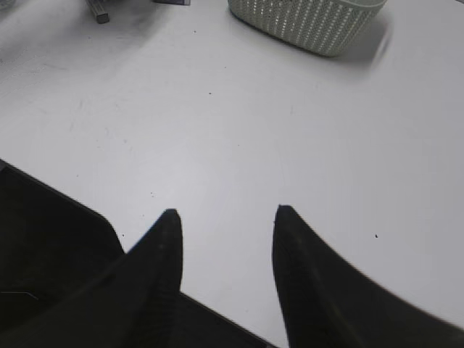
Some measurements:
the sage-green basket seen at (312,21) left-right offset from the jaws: right 4.1 inches
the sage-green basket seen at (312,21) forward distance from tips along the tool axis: 13.8 inches
